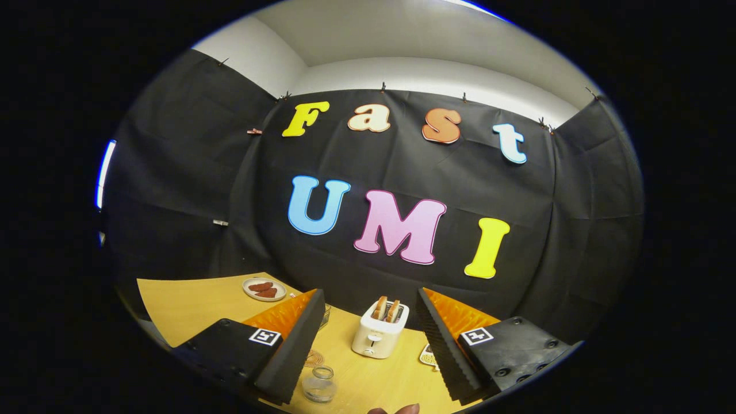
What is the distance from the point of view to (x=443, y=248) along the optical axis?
703 millimetres

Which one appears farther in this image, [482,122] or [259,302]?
[482,122]

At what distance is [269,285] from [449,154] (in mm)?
1058

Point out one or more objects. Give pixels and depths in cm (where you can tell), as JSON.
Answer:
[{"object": "toaster", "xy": [380, 332], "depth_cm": 39.5}, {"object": "small clear glass jar", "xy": [319, 383]}]

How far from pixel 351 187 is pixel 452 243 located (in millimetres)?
507

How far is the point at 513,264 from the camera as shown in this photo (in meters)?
0.617

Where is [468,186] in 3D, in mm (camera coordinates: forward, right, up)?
(713, 397, 136)

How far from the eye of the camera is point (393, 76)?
0.921 metres

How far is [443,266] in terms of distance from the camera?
0.691 m

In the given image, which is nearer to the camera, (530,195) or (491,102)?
(530,195)

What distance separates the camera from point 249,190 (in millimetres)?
1015

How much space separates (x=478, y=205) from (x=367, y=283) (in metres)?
0.594

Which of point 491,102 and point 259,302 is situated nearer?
point 259,302

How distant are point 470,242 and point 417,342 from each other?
1.628 feet

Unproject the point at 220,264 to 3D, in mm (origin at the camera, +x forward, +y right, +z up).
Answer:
(916, -1032, -386)

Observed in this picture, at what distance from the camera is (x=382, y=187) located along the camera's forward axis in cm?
79.4

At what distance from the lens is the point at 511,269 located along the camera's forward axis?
61.7 centimetres

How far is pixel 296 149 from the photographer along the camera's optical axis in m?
0.955
